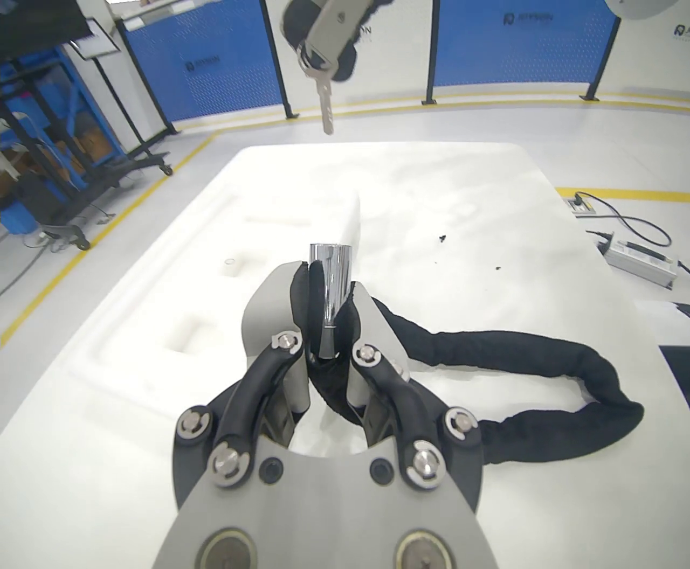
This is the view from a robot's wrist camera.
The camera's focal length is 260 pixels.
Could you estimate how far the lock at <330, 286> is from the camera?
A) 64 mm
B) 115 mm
B
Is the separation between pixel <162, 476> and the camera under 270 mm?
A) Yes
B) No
A
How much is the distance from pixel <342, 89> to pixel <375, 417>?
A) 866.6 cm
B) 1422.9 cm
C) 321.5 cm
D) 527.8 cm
C
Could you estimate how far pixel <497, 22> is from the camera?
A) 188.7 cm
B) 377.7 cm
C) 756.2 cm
A
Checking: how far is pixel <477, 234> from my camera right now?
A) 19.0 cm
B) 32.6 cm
B
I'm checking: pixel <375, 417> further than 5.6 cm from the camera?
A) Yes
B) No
A
